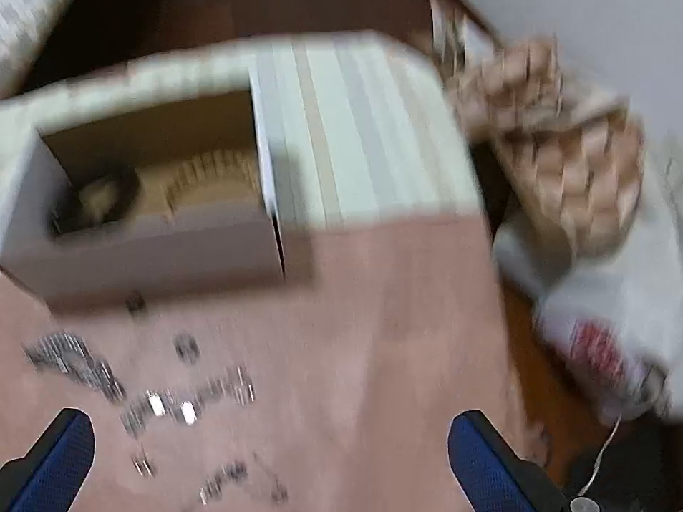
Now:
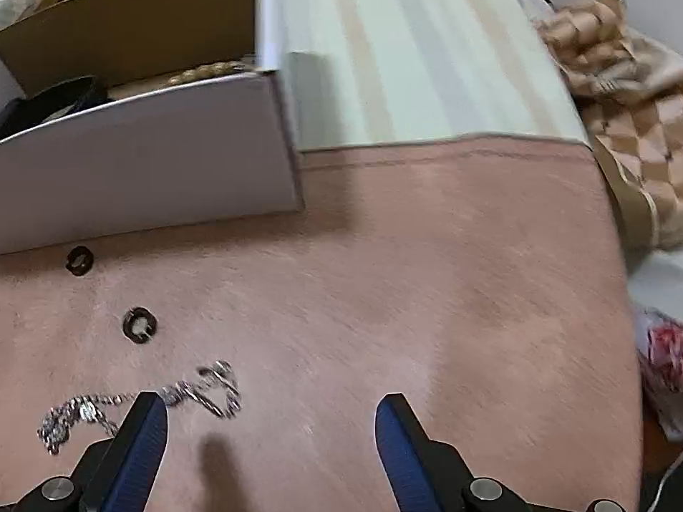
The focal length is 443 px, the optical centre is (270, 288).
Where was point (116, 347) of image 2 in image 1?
[171, 363]
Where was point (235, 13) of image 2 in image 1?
[231, 123]
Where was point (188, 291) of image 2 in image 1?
[215, 326]
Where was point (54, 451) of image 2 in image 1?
[132, 434]
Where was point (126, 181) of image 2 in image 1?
[176, 259]
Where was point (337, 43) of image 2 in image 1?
[303, 140]
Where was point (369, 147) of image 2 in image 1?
[326, 226]
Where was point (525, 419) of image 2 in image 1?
[425, 393]
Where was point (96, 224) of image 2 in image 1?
[148, 283]
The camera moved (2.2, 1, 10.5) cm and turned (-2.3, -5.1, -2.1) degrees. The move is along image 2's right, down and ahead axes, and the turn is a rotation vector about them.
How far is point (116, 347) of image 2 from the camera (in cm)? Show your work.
Match in image 1: (171, 363)
Lens distortion: too large to triangulate
Depth by eye ≈ 16.5 cm
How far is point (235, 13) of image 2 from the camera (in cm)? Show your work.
Match in image 1: (231, 123)
Lens distortion: too large to triangulate
Depth by eye ≈ 20.1 cm
